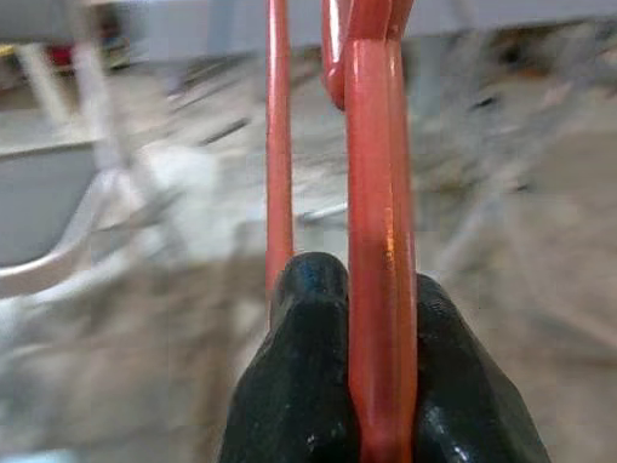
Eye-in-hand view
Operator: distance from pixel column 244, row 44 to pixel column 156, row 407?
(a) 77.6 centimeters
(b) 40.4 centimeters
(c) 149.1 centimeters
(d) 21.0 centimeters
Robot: a
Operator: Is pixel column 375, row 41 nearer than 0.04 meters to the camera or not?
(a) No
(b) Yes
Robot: a
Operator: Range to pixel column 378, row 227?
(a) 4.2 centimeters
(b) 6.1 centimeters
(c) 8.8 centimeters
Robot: b
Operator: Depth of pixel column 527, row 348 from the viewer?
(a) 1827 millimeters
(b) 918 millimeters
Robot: b
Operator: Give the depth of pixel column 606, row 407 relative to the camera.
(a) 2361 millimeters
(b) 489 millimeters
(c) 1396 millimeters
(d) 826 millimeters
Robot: d
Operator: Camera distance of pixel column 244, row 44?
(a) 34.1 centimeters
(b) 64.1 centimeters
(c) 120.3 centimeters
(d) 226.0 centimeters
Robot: a
